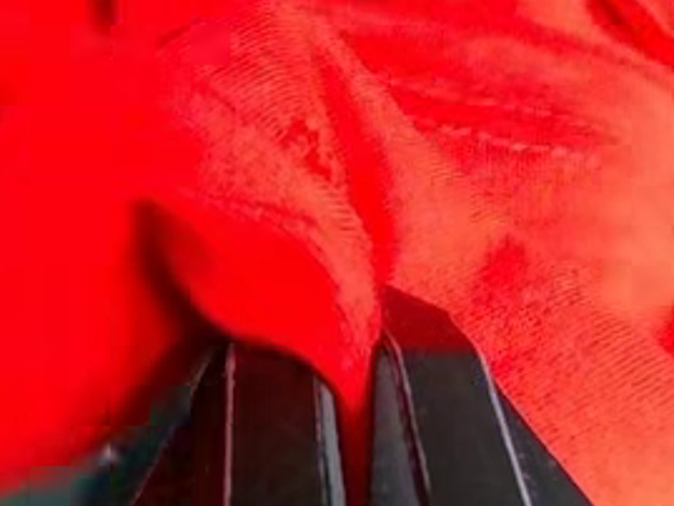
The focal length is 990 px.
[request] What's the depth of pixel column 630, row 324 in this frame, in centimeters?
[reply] Around 11.2 centimeters.
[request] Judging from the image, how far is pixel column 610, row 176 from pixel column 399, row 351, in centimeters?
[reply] The distance is about 5.3 centimeters.
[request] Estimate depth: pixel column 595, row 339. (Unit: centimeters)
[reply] 10.9 centimeters.
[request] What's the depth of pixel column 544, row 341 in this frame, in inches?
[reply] Depth: 4.2 inches.
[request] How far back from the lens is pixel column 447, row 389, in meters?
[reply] About 0.074 meters.
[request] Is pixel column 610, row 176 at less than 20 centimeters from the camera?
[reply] Yes.
